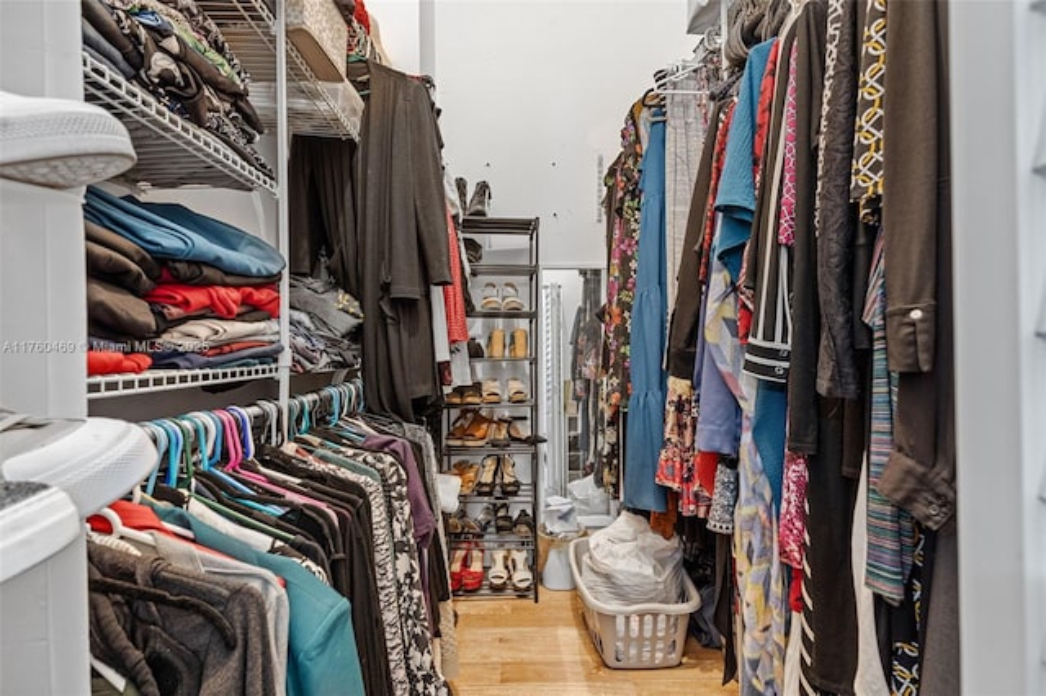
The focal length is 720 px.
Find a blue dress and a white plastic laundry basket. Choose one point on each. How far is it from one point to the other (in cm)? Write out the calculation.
Blue dress: at (648, 335), depth: about 263.1 cm
White plastic laundry basket: at (634, 624), depth: about 268.5 cm
Difference across the image: about 107.3 cm
Depth difference = 268.5 - 263.1 = 5.4 cm
Straight-line distance = sqrt(difference across the image^2 + depth difference^2) = sqrt(107.3^2 + 5.4^2) = 107.4 cm
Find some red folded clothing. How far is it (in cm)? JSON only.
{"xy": [214, 299], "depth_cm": 139.9}
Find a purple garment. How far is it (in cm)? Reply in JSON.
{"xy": [412, 486], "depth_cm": 188.3}
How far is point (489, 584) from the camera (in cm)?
342.6
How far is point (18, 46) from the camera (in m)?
0.746
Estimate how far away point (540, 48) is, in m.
3.895
